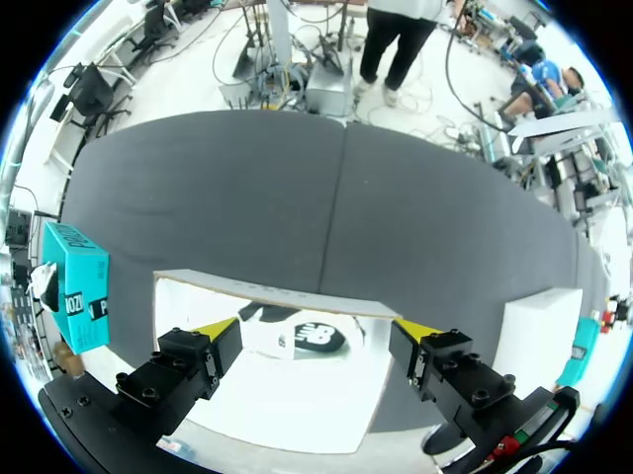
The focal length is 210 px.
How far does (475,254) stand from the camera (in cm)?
36.2

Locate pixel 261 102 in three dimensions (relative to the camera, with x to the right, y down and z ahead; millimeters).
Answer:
(-344, -853, 1021)

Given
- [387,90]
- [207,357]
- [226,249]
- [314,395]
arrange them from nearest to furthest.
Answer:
[207,357] → [314,395] → [226,249] → [387,90]

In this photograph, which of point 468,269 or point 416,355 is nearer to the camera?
point 416,355

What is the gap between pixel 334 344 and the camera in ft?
0.975

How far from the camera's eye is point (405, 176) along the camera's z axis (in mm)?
373

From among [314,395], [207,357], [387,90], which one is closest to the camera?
[207,357]

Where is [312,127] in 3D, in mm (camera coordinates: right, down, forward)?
(-13, -236, 381)

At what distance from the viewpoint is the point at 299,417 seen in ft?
0.836

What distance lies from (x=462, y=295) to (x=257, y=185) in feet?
1.543

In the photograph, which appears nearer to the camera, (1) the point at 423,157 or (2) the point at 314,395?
(2) the point at 314,395

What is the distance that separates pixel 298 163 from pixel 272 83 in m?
1.082

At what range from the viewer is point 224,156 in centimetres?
37.3

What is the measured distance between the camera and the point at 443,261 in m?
0.360

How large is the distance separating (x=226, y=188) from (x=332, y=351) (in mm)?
347

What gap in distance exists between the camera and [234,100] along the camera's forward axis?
974mm

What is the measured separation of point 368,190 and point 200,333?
0.353m

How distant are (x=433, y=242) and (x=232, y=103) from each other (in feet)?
4.313

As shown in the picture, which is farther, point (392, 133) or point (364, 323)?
point (392, 133)

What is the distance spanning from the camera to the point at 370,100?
1.203 m

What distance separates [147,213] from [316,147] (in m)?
0.410

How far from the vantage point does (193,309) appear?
1.088ft

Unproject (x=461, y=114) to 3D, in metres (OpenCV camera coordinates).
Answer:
(1.228, -1.112, 1.222)
